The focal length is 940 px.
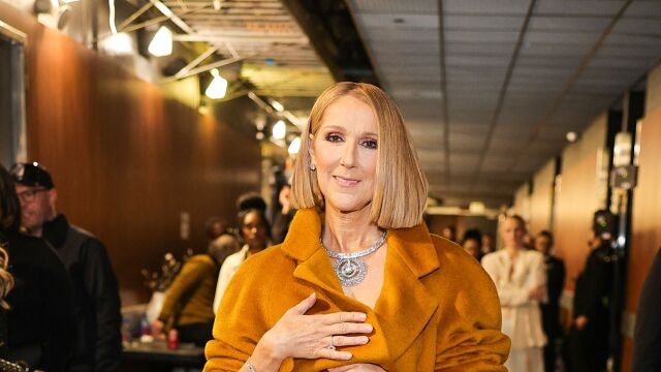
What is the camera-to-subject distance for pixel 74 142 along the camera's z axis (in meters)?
6.16

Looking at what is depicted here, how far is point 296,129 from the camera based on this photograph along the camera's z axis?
45.3 ft

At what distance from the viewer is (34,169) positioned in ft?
14.6

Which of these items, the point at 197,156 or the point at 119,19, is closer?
the point at 119,19

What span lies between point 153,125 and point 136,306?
1563mm

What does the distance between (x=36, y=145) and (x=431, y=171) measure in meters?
16.6

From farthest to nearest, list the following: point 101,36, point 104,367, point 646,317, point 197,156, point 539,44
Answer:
point 197,156, point 539,44, point 101,36, point 104,367, point 646,317

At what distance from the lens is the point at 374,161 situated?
6.61 feet

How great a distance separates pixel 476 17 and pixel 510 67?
1947mm

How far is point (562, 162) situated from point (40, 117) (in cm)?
1254

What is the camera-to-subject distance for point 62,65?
19.4 ft

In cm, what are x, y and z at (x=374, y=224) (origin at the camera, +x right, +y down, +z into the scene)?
(10, 9, 211)

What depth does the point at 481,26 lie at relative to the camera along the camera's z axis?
24.0 feet

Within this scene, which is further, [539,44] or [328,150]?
[539,44]

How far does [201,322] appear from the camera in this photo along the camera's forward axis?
631cm

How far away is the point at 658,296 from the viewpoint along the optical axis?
321 centimetres

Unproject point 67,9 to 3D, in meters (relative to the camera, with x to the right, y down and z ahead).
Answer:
(-1.65, -1.10, 5.89)

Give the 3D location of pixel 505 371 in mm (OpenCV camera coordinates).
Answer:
(374, 396, 2008)

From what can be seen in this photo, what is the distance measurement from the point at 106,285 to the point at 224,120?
6.20 meters

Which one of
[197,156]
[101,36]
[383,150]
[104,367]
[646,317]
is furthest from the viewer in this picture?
[197,156]

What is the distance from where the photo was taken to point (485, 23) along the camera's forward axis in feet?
23.6

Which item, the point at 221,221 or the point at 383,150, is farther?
the point at 221,221

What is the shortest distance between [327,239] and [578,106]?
9.69 meters
